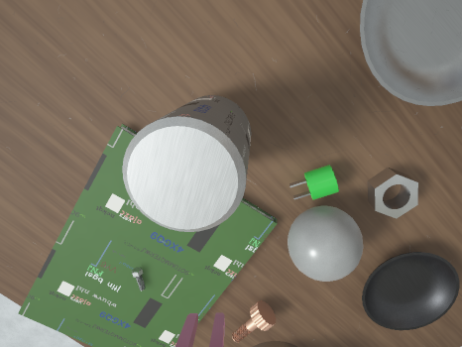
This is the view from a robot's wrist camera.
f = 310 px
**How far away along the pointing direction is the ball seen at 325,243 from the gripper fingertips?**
approximately 12.5 centimetres

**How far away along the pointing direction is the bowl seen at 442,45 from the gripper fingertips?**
approximately 17.8 centimetres

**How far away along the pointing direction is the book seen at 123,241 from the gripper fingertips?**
approximately 17.7 centimetres

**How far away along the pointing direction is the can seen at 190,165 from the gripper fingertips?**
approximately 6.3 centimetres

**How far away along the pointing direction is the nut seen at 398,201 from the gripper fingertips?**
approximately 17.7 centimetres

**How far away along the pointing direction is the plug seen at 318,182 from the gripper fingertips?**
approximately 16.1 centimetres

